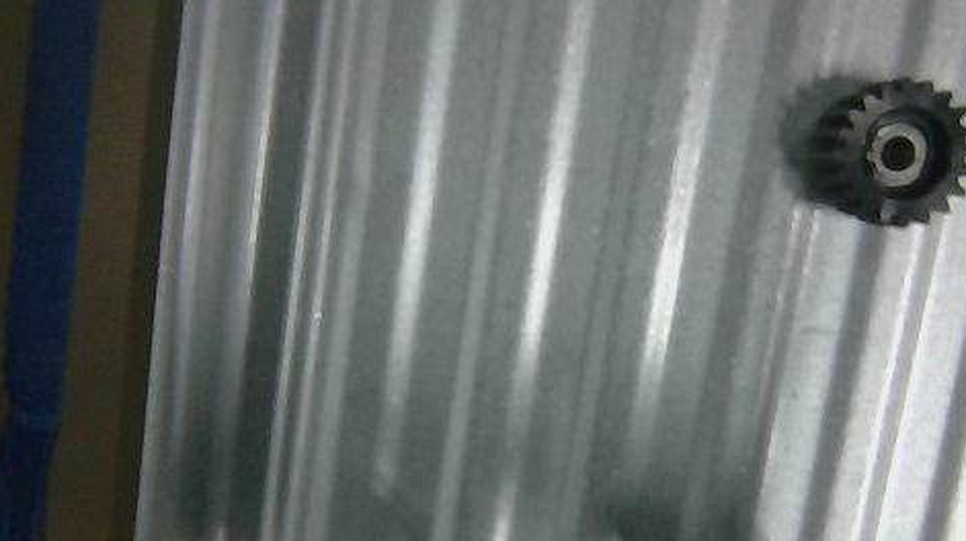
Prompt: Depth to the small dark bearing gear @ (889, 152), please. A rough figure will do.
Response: Approx. 140 mm

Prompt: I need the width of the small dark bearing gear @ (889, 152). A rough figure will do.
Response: Approx. 22 mm

